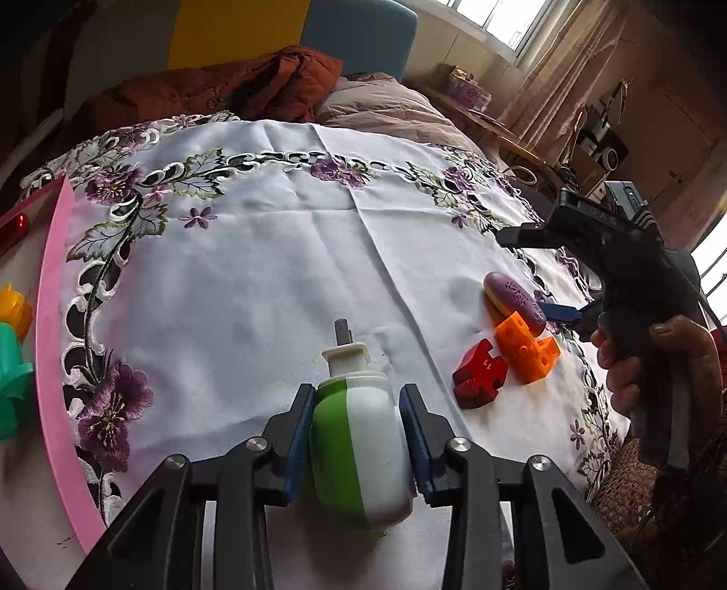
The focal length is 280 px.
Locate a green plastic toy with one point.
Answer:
[13, 372]

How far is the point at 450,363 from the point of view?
17.9 cm

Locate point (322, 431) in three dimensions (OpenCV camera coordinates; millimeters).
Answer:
(-12, 38, 88)

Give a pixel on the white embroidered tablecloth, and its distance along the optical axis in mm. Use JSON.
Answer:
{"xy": [254, 254], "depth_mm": 171}

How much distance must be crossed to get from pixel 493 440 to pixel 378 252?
161mm

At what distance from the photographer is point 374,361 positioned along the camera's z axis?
161mm

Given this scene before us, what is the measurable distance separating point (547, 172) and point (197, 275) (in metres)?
1.81

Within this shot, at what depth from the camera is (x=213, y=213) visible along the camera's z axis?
176 mm

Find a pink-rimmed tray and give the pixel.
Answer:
[50, 340]

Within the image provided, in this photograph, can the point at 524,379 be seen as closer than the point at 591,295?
Yes

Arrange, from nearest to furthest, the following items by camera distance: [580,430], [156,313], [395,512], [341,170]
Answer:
1. [395,512]
2. [156,313]
3. [580,430]
4. [341,170]

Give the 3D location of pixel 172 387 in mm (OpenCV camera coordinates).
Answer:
(-91, 34, 112)

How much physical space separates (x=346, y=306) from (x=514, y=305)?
0.469 feet

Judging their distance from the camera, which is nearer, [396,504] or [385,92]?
[396,504]

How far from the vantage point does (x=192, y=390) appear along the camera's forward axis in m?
0.12

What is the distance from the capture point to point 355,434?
81 millimetres

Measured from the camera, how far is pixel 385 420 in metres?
0.08

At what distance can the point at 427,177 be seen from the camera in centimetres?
32.4

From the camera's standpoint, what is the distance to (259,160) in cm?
22.8

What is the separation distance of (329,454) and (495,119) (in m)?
1.69
